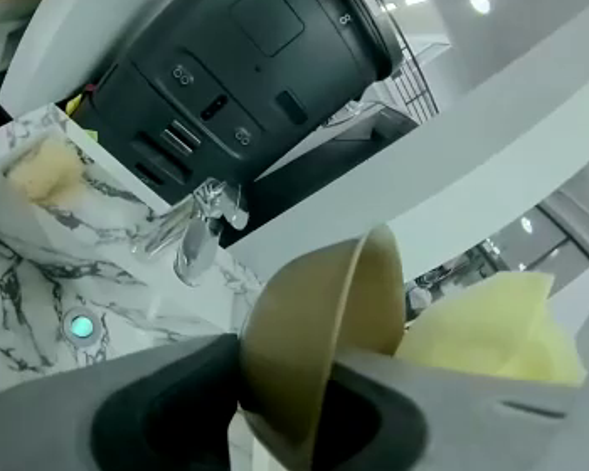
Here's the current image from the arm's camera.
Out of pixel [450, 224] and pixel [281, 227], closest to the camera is pixel [450, 224].
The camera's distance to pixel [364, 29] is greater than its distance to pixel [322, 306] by 43.1 centimeters.
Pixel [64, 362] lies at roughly 23.9 centimeters from the camera.
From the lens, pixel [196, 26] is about 45.0 centimeters away.
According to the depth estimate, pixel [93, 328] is 29.8 centimeters from the camera.
